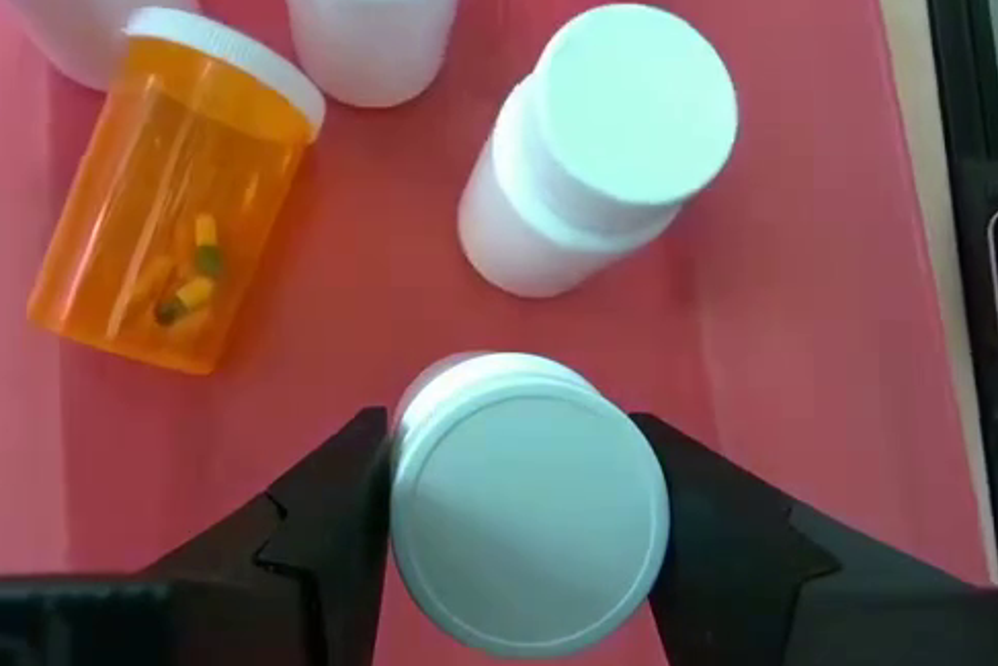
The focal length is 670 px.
Guess the length of the translucent orange bottle at (177,201). (in cm) Format: JSON
Answer:
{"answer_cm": 6.7}
Give the 3D distance separating the white bottle at (527,496) and the translucent orange bottle at (177,201). (in cm) Format: JSON
Answer:
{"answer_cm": 9.9}
